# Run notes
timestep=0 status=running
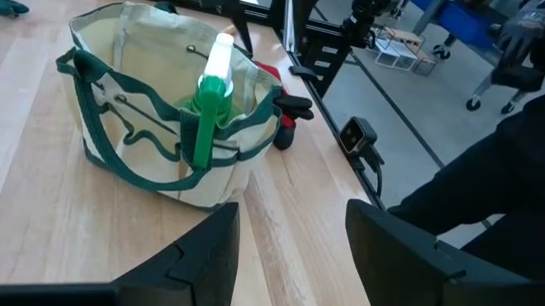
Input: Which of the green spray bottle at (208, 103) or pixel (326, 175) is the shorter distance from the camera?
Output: green spray bottle at (208, 103)
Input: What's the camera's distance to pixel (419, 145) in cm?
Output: 255.5
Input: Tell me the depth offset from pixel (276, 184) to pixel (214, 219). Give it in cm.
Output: -32.1
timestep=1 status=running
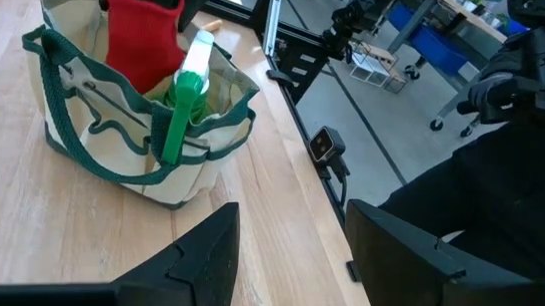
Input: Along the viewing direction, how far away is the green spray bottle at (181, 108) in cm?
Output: 20.5
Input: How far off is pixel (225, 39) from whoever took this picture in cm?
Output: 68.6
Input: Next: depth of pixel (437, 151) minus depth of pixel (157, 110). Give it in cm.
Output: 306.2
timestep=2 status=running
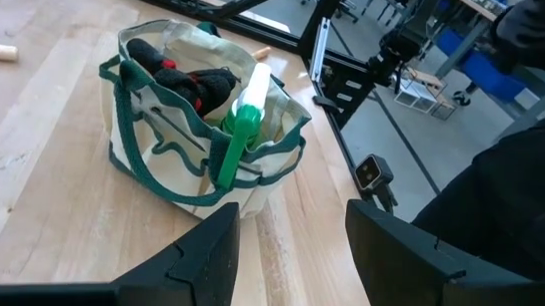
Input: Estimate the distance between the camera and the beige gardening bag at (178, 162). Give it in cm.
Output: 27.0
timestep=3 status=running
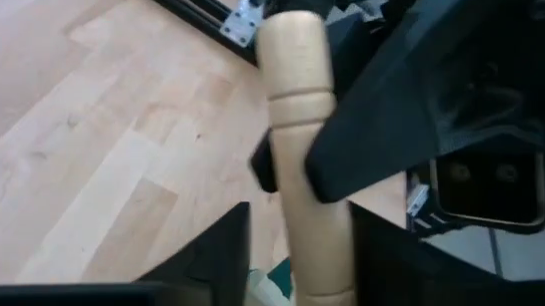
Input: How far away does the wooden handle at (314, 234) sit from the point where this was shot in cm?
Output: 8.1
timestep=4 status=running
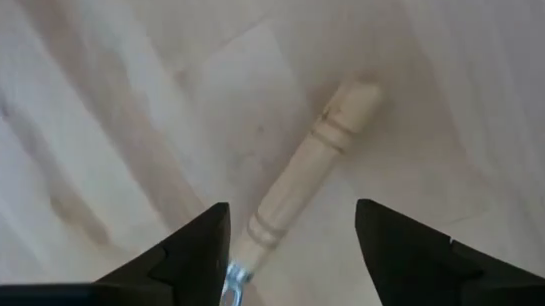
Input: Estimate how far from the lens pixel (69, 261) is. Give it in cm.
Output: 19.1
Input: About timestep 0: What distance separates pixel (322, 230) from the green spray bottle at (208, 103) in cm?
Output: 24.3
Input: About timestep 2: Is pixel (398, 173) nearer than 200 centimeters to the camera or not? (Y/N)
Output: N
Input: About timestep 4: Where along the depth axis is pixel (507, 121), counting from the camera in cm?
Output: 12.6
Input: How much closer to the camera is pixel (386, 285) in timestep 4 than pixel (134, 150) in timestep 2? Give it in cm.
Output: 17.8
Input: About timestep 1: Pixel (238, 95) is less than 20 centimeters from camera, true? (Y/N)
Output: N
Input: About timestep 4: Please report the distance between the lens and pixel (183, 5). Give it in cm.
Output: 13.0
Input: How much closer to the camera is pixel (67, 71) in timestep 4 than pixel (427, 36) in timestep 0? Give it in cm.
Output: 392.4
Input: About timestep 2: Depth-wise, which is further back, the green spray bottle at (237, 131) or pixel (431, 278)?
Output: green spray bottle at (237, 131)
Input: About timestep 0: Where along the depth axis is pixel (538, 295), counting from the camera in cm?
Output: 4.1
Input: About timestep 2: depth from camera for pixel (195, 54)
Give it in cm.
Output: 35.3
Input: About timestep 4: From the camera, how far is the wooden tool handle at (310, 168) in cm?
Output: 13.4
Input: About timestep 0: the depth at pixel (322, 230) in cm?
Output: 38.3
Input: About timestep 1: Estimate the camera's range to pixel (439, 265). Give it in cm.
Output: 6.3
